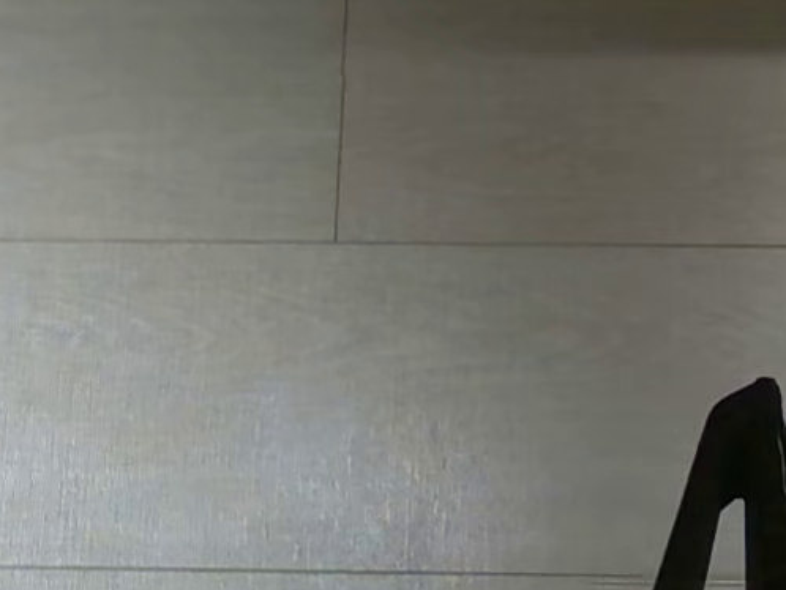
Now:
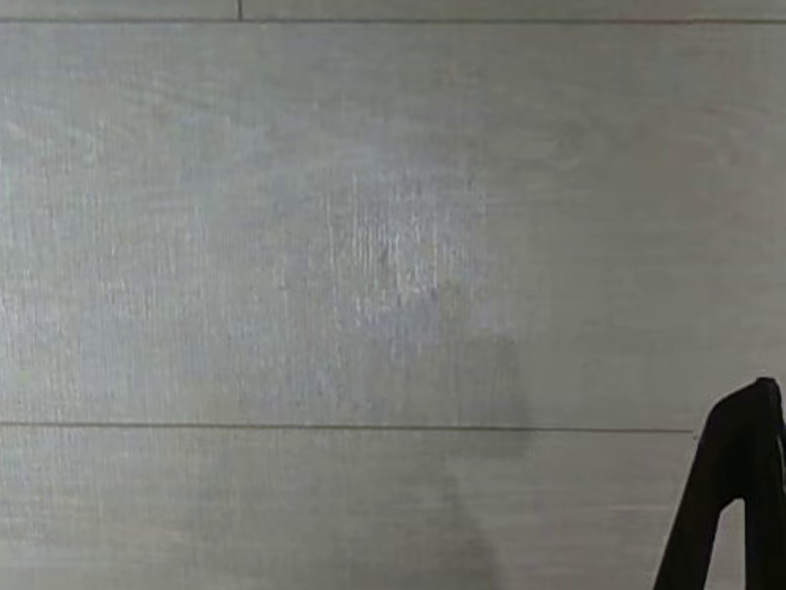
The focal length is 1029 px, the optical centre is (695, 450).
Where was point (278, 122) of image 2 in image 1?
[357, 320]
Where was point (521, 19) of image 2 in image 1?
[557, 244]
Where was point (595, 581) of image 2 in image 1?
out of view
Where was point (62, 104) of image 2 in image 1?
[183, 306]
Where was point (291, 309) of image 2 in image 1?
[352, 470]
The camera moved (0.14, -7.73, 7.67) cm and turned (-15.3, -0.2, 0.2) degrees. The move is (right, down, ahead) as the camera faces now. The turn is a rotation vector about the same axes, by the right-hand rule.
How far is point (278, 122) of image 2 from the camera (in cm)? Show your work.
Same point in image 1: (357, 320)
Lens distortion: small
With the camera's turn undone = (357, 320) rotated by (15.3, 0.2, -0.2) degrees = (335, 25)
Parallax in y = 25 − 122 = -97 px
Pixels from centre = 25 − 450 = -425 px
Depth = (focal length × move down − pixels from centre × move ahead) ÷ parallax = (1029 × (-7.73) − (-425) × 7.67) ÷ (-97) = (-7954.17 − (-3259.75)) ÷ (-97) = -4694.42 ÷ (-97) = 48.4 cm
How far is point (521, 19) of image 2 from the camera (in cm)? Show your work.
Same point in image 1: (557, 244)
Lens distortion: small
With the camera's turn undone = (557, 244) rotated by (15.3, 0.2, -0.2) degrees = (546, -65)
Parallax in y = -65 − 19 = -84 px
Pixels from centre = -65 − 450 = -515 px
Depth = (focal length × move down − pixels from centre × move ahead) ÷ parallax = (1029 × (-7.73) − (-515) × 7.67) ÷ (-84) = (-7954.17 − (-3950.05)) ÷ (-84) = -4004.12 ÷ (-84) = 47.7 cm
